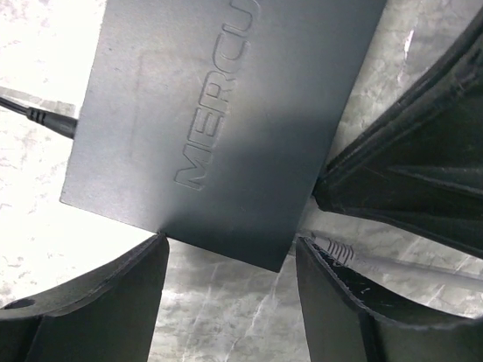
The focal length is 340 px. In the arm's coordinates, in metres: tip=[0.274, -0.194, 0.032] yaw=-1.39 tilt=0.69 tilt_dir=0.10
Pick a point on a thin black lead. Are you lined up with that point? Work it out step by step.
Thin black lead: pixel (40, 119)
Where the gripper would land if it went straight down: (231, 244)
Offset right in the image ≈ -0.089 m
Offset up in the image ≈ 0.054 m
Image right, in the arm's axes = (cos(yaw), sin(yaw)) = (cos(-1.39), sin(-1.39)) = (0.180, -0.984)
Image up, in the arm's axes = (-sin(yaw), cos(yaw)) = (0.984, 0.180)
Move = offset right · image right + offset up · image up = -0.089 · (0.180, -0.984) + 0.054 · (0.984, 0.180) = (0.037, 0.097) m
Target = tip + move = (0.274, -0.194) + (0.037, 0.097) = (0.311, -0.097) m
Length of the move = √(0.037² + 0.097²) = 0.104 m
Lined up (within 0.02 m)? 0.104 ≥ 0.02, so no
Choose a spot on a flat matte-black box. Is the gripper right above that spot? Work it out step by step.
Flat matte-black box: pixel (220, 106)
Where the gripper would land if it went straight down: (231, 244)
Offset right in the image ≈ -0.005 m
Offset up in the image ≈ 0.058 m
Image right, in the arm's axes = (cos(yaw), sin(yaw)) = (cos(-1.39), sin(-1.39)) = (0.180, -0.984)
Image up, in the arm's axes = (-sin(yaw), cos(yaw)) = (0.984, 0.180)
Move = offset right · image right + offset up · image up = -0.005 · (0.180, -0.984) + 0.058 · (0.984, 0.180) = (0.056, 0.015) m
Target = tip + move = (0.274, -0.194) + (0.056, 0.015) = (0.330, -0.179) m
Length of the move = √(0.056² + 0.015²) = 0.058 m
Lined up (within 0.02 m)? 0.058 ≥ 0.02, so no
